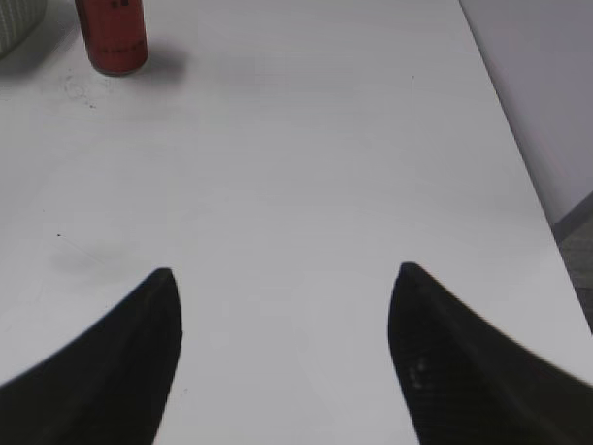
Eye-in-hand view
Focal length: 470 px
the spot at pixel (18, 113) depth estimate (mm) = 391
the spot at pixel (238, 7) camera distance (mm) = 515
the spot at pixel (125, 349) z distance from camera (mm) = 85
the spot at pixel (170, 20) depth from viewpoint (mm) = 485
